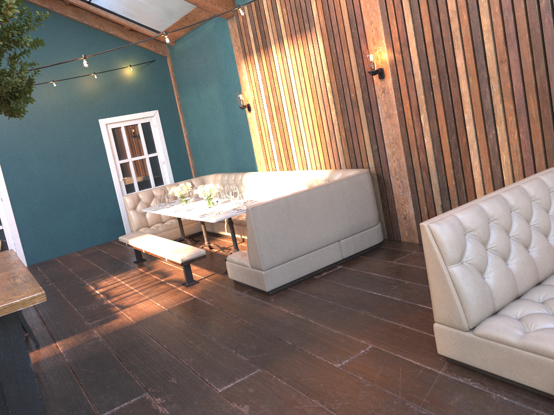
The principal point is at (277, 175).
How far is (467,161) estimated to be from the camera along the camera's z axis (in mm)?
4386

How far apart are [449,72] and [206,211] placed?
3.11 metres

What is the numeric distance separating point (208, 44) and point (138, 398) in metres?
6.11

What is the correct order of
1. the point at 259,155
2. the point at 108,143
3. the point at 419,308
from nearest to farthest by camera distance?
the point at 419,308 < the point at 259,155 < the point at 108,143

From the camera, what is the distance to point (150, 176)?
9.22m

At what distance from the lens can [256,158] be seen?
7480 mm

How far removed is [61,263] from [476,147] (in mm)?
6517

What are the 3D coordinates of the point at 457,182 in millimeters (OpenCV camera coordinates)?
(1707, 67, 4529)

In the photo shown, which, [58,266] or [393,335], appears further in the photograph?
[58,266]

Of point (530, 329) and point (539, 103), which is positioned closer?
point (530, 329)

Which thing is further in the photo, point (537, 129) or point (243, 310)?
point (243, 310)

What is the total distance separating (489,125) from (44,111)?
7124mm

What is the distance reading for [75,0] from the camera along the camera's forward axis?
811 centimetres

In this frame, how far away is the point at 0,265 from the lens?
3.23m

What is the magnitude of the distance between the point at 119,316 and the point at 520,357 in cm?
363

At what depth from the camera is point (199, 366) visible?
3.38 meters

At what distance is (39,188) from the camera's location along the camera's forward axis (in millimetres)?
8139

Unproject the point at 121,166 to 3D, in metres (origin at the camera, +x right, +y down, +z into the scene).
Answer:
(-2.90, -0.17, 8.95)

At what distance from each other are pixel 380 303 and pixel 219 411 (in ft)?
5.20

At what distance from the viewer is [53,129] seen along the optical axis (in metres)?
8.27

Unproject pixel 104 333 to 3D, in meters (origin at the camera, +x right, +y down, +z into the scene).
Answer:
(-1.57, 1.44, 4.36)

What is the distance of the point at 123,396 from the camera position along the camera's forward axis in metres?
3.18

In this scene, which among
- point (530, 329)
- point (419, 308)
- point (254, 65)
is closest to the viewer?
point (530, 329)
